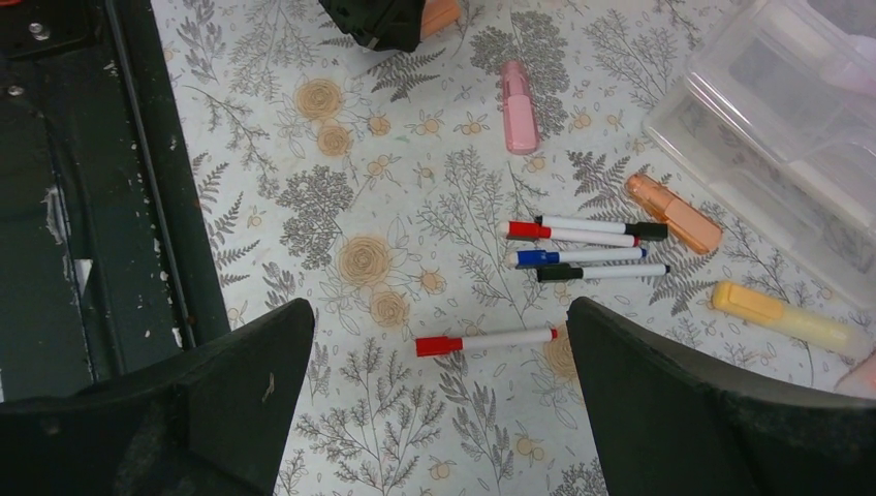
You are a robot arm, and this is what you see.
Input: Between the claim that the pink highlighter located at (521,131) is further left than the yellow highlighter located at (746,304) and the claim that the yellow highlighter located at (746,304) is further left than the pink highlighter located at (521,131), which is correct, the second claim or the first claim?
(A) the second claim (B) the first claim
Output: B
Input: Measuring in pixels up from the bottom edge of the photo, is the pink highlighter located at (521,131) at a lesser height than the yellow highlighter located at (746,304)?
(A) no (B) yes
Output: A
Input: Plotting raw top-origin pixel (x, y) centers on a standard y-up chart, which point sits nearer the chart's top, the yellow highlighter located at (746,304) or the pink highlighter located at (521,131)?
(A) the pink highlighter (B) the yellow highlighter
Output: B
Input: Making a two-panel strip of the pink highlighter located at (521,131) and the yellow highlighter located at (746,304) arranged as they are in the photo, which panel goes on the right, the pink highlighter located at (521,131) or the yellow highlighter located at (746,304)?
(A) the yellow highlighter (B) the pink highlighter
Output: A
